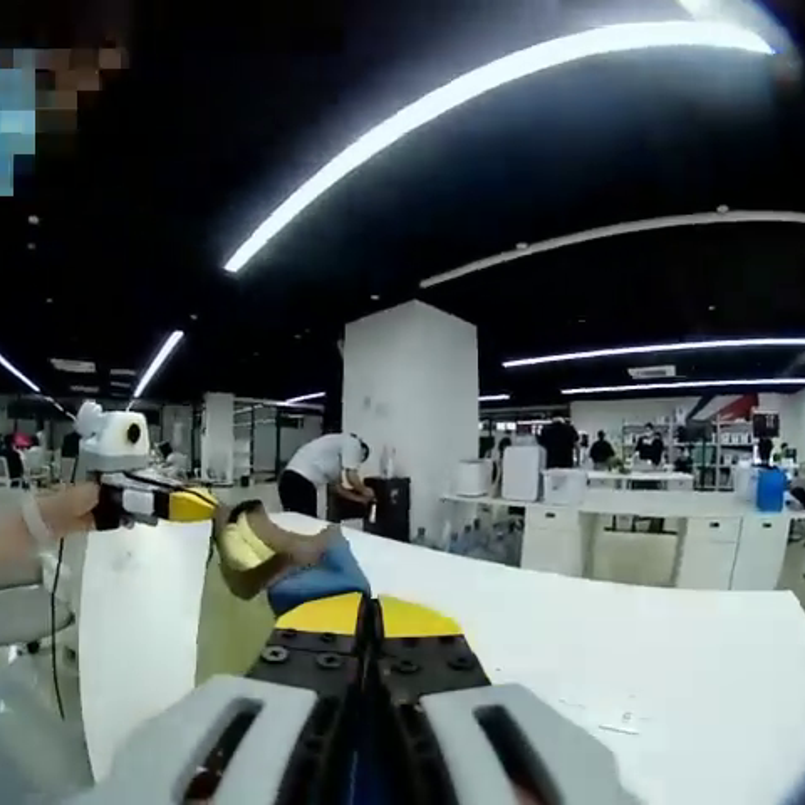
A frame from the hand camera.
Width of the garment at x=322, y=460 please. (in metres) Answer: about 0.348 m
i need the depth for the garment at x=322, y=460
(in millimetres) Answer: about 2440 mm
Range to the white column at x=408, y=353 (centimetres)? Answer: about 314.5 cm
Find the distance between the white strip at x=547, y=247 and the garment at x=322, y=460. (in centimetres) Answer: about 232.8 cm
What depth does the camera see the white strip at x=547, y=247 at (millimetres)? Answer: about 2166 mm
